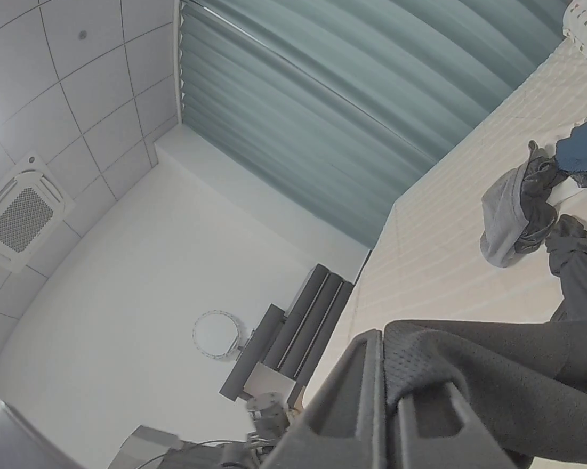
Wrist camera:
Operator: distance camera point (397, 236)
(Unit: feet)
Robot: Approx. 4.7 ft.
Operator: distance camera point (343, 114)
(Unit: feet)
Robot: Approx. 6.3 ft.
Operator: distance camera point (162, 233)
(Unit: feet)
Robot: Approx. 10.7 ft.
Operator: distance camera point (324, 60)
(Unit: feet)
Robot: Approx. 5.4 ft.
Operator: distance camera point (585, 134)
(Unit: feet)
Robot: Approx. 1.0 ft.
